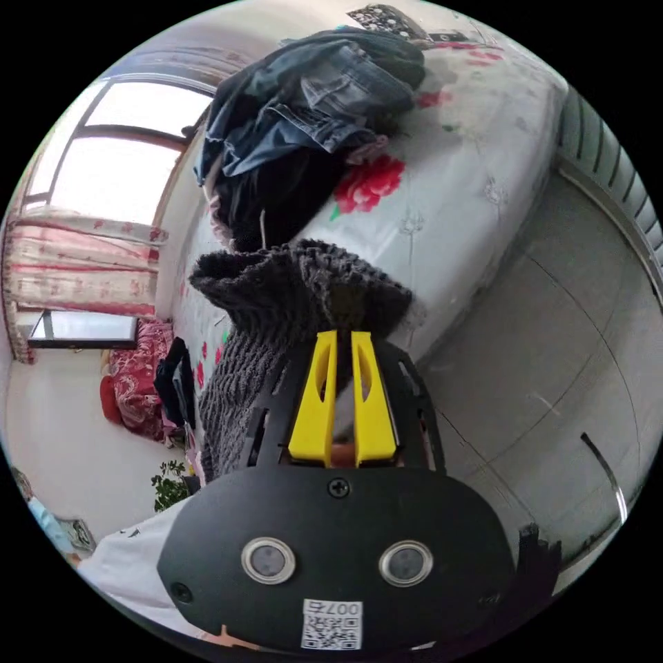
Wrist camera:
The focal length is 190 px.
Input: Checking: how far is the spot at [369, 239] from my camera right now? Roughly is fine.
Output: Approx. 0.26 meters
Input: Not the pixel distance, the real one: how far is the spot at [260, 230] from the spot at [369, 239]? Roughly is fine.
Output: Approx. 0.25 meters
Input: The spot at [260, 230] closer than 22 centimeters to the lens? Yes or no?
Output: No
